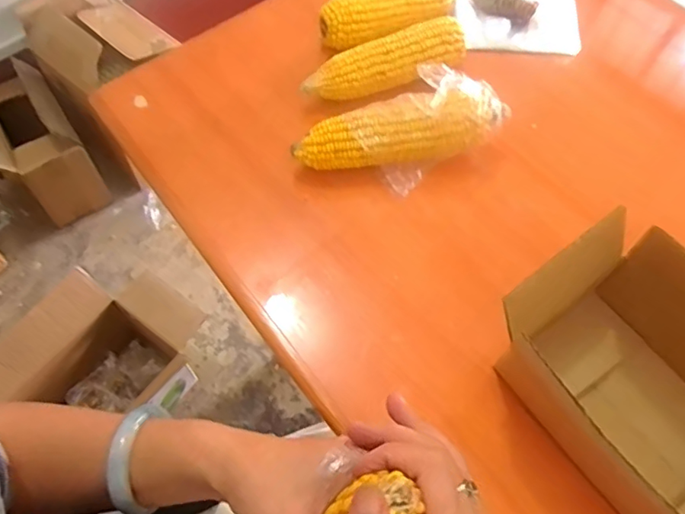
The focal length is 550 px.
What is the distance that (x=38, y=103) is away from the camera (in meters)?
1.145

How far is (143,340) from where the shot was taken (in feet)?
3.615

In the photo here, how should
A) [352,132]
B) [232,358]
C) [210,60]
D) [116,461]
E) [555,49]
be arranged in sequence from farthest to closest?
[232,358]
[555,49]
[210,60]
[352,132]
[116,461]

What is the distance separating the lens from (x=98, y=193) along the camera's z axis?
1.258 meters

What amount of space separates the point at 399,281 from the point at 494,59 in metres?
0.279

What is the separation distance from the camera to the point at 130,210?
4.302 feet

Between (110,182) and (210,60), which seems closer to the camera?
(210,60)

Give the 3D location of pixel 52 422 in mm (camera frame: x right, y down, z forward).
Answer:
(-193, 110, 349)

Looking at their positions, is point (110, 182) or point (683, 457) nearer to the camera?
point (683, 457)

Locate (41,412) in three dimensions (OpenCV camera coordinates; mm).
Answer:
(-205, 106, 358)

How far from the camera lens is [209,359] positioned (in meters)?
1.171

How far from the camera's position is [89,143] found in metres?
1.188

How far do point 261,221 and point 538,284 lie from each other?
25.3 centimetres

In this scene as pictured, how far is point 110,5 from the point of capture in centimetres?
113.9

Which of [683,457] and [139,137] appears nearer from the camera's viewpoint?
[683,457]

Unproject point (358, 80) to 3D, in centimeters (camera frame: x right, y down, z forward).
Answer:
(1.5, -17.5, 54.8)

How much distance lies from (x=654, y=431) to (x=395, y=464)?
10.28 inches

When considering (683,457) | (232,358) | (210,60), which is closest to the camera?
(683,457)

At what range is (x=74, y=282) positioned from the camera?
984 millimetres

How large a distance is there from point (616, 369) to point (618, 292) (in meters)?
0.061

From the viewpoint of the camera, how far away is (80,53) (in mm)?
1190

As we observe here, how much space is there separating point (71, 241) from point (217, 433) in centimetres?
110.5

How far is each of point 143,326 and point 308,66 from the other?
0.697 metres
